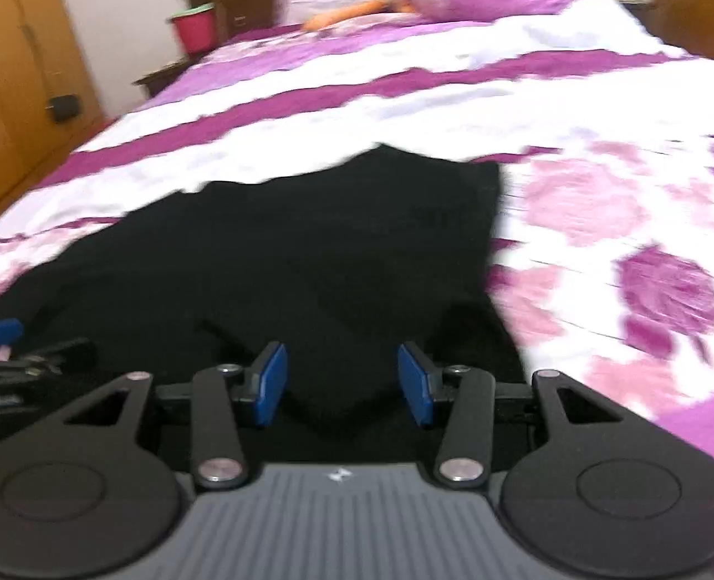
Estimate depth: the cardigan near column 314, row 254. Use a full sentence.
The z-distance from the camera to the cardigan near column 314, row 254 is 319 millimetres.

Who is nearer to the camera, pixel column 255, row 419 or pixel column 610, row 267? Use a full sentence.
Weighing pixel column 255, row 419 against pixel column 610, row 267 for camera distance, the nearer is pixel column 255, row 419.

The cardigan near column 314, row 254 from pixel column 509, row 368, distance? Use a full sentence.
Between the cardigan near column 314, row 254 and pixel column 509, row 368, the distance is 174 millimetres.

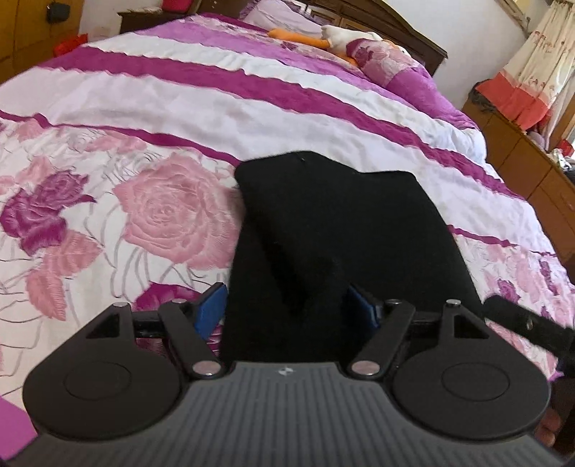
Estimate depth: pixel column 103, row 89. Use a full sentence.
The z-distance from the camera to pixel column 103, row 89 is 295 millimetres.

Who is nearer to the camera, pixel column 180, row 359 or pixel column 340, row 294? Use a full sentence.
Weighing pixel column 180, row 359 against pixel column 340, row 294 for camera distance, the nearer is pixel column 180, row 359.

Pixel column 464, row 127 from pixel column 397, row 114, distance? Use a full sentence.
Between pixel column 464, row 127 and pixel column 397, row 114, the distance is 432 millimetres.

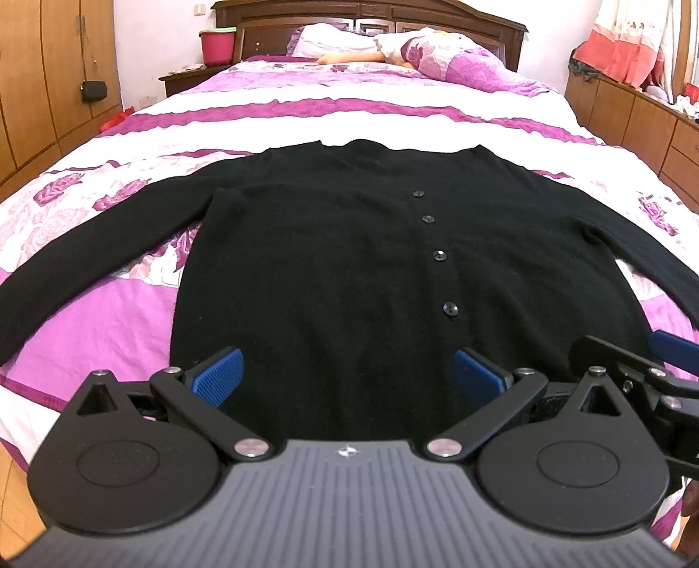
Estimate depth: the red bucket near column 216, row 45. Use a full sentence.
The z-distance from the camera to the red bucket near column 216, row 45 is 1557 millimetres.

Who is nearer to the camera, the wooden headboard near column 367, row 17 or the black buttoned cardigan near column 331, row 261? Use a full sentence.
Weighing the wooden headboard near column 367, row 17 against the black buttoned cardigan near column 331, row 261 for camera distance, the nearer is the black buttoned cardigan.

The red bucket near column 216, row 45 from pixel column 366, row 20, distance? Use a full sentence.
Between the red bucket near column 216, row 45 and pixel column 366, row 20, the distance is 973 millimetres.

